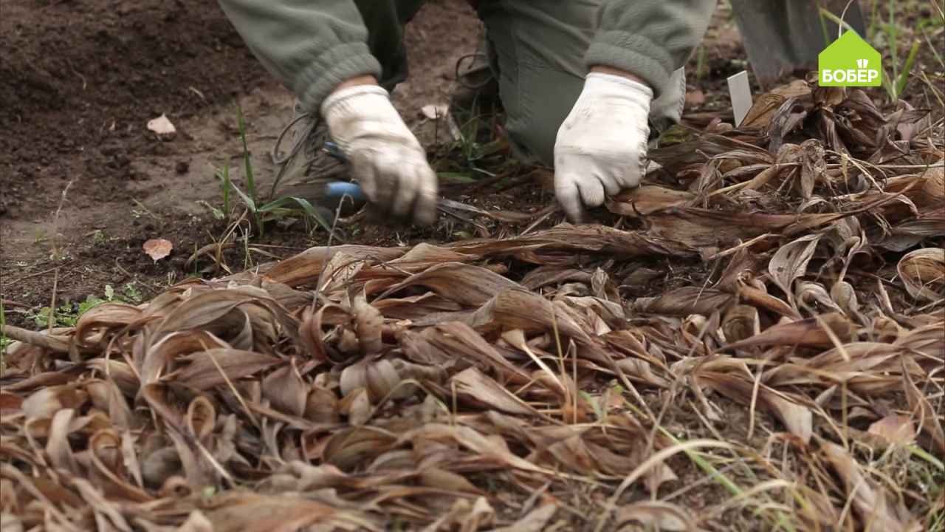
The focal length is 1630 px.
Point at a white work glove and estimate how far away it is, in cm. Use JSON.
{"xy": [602, 142], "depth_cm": 180.3}
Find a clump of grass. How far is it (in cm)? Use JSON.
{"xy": [256, 201], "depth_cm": 205.0}
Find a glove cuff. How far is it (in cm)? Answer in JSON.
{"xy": [618, 84], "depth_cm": 183.5}
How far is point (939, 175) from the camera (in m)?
1.754
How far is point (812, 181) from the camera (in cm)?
174.4
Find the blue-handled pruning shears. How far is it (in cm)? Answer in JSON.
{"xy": [359, 195], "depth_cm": 198.1}
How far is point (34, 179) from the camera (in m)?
2.171
